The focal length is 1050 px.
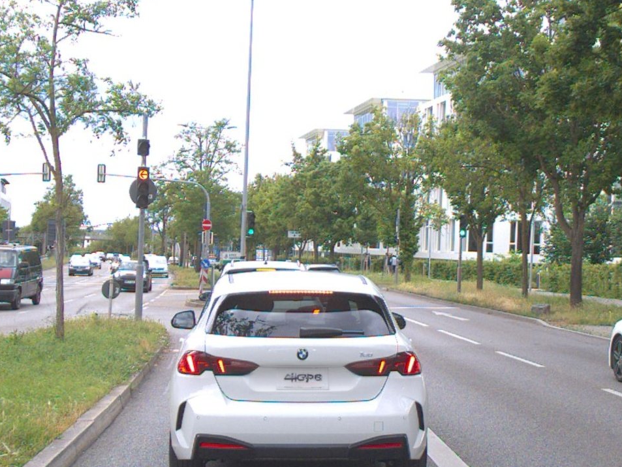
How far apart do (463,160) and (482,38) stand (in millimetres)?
7401

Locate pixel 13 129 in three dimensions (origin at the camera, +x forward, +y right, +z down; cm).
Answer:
(1736, -491, -163)

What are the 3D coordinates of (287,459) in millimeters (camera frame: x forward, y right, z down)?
(6746, -152, 1384)

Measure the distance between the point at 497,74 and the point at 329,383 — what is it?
2858cm

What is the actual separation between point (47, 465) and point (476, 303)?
100ft

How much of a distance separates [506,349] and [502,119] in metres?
14.8

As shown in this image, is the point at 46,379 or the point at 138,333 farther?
the point at 138,333

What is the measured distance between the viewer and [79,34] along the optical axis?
1688 cm

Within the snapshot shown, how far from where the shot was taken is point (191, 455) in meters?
6.82

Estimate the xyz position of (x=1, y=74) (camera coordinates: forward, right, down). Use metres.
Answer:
(14.94, -4.39, -2.14)

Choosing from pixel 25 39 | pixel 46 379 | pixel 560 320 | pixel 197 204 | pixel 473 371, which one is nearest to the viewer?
pixel 46 379

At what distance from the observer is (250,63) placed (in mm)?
39288

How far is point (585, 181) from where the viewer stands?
33.1 meters

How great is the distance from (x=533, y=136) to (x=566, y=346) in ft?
42.2

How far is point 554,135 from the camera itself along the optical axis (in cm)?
3229

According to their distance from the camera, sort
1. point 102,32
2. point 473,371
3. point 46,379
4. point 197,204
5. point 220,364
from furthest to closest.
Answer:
point 197,204, point 102,32, point 473,371, point 46,379, point 220,364

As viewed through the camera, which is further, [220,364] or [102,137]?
[102,137]

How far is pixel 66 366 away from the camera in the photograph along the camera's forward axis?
12956 mm

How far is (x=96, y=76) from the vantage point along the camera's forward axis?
16129 millimetres

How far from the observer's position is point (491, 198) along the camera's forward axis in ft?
125

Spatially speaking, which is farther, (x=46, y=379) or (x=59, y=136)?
(x=59, y=136)

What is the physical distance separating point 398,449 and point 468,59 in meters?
26.4

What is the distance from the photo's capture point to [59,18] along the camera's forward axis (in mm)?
16386
